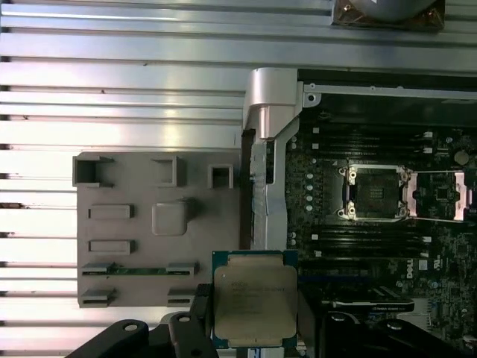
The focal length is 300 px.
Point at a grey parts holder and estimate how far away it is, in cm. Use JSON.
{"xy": [156, 212], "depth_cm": 25.9}
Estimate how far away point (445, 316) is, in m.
0.395
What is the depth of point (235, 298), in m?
0.151
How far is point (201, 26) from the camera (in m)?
0.407
